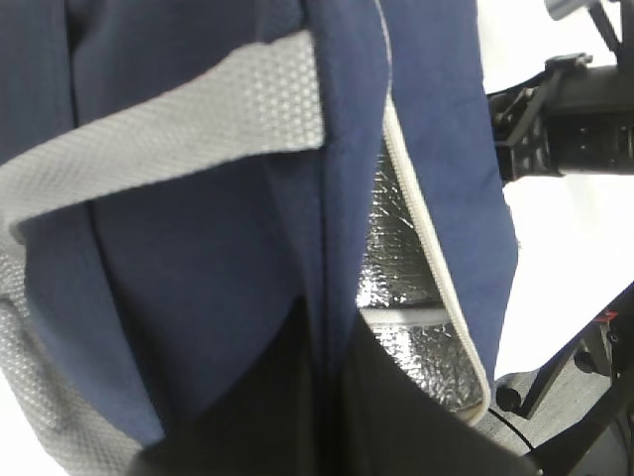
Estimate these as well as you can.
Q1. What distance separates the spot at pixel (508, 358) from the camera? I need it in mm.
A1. From the lens, the spot at pixel (508, 358) is about 468 millimeters away.

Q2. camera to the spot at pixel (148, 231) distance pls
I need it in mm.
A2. The z-distance from the camera to the spot at pixel (148, 231) is 132 millimeters.

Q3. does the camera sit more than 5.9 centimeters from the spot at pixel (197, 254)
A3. Yes.

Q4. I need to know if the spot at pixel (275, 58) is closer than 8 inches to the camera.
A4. Yes.

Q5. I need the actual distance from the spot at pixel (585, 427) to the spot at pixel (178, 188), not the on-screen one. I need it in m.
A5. distance from the spot at pixel (585, 427) to the spot at pixel (178, 188) is roughly 0.600 meters

